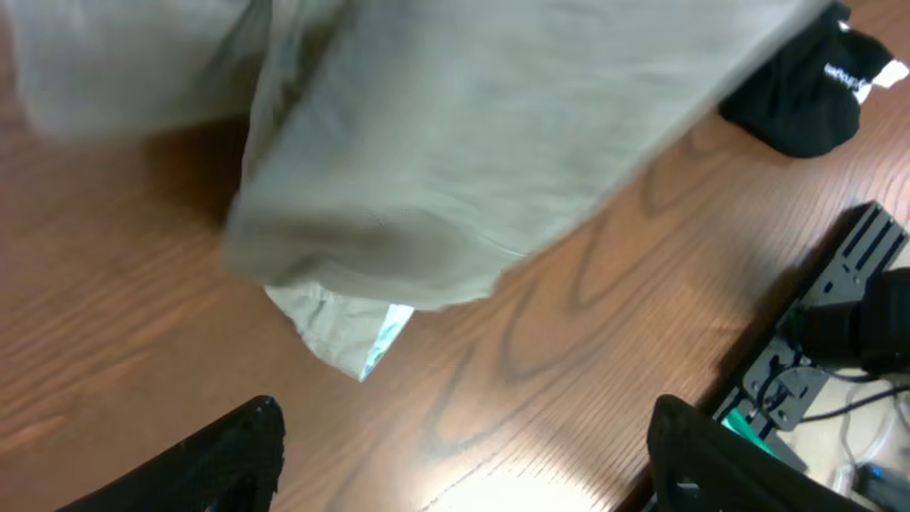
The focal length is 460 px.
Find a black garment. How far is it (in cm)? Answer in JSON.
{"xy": [794, 105], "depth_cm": 51.3}
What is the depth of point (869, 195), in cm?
56.0
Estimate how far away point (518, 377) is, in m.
0.433
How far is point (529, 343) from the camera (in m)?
0.442
